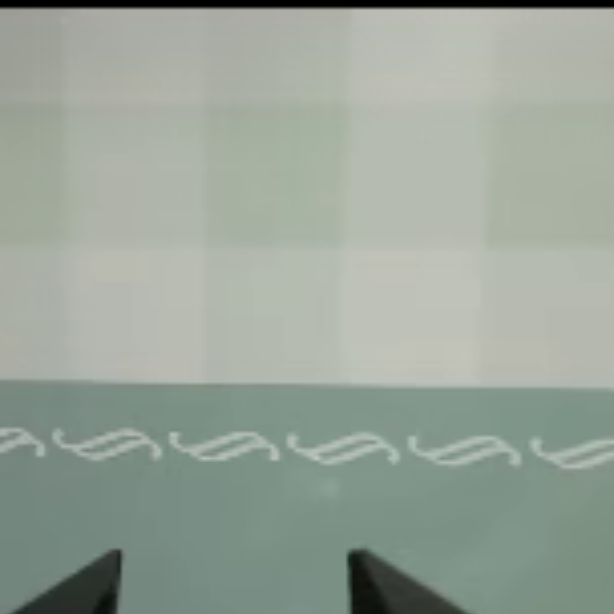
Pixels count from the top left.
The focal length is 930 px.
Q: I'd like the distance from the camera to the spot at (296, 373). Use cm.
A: I'd estimate 28.2 centimeters.
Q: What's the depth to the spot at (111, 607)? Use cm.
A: It's roughly 17.3 centimeters from the lens.
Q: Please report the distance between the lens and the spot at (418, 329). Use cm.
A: I'd say 28.2 centimeters.
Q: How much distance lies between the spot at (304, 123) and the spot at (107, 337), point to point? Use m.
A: I get 0.087 meters.
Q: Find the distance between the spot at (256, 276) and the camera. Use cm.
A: Roughly 28.0 centimeters.
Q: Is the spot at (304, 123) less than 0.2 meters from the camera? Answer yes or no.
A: no
